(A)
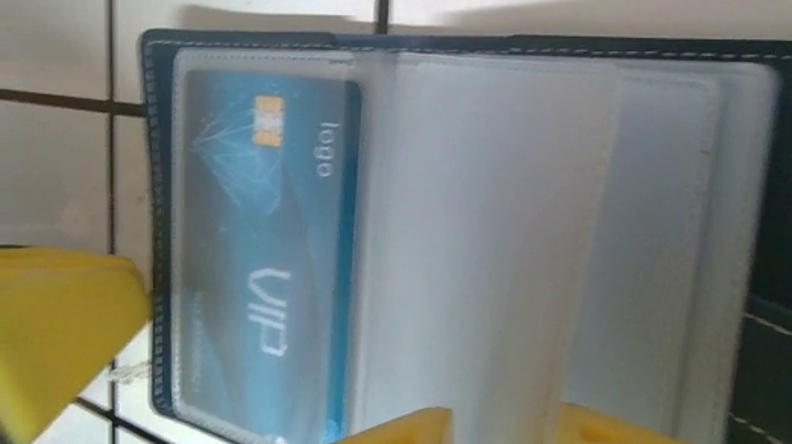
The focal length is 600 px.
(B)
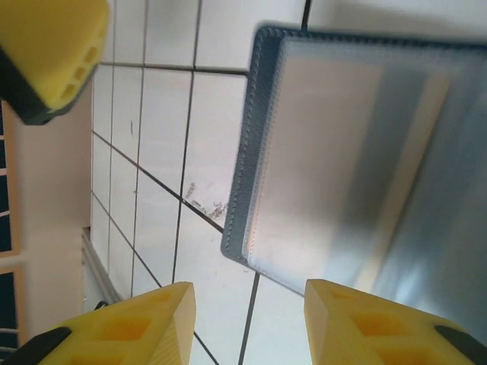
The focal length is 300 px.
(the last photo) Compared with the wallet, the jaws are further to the left in the image.
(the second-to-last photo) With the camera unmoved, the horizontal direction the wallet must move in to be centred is left.
